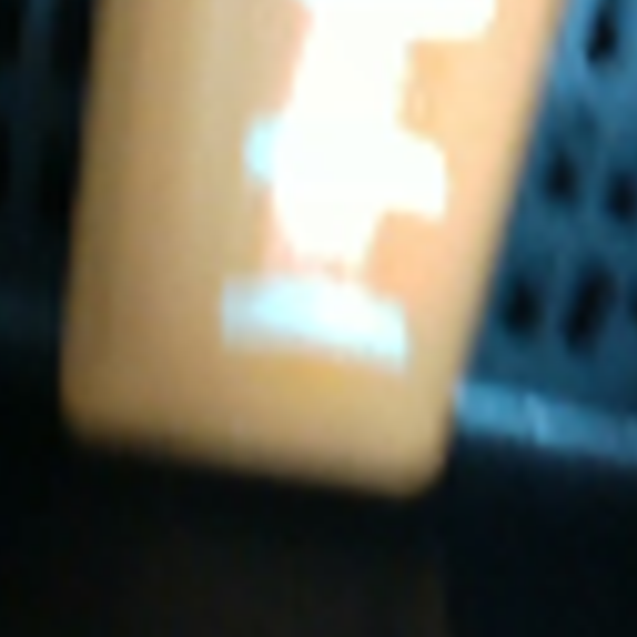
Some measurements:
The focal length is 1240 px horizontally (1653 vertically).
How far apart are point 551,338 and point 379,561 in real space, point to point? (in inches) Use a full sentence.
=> Measured in 3D, the distance from point 551,338 to point 379,561 is 1.5 inches.
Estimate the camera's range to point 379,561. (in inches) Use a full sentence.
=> Looking through the camera, point 379,561 is about 8.1 inches away.
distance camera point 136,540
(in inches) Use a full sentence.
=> The depth of point 136,540 is 7.7 inches.
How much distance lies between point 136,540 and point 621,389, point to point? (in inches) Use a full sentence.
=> The actual distance between point 136,540 and point 621,389 is close to 3.3 inches.
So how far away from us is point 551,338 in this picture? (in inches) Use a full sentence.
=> Looking through the camera, point 551,338 is about 8.2 inches away.
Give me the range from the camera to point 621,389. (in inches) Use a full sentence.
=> The distance from the camera to point 621,389 is 8.4 inches.
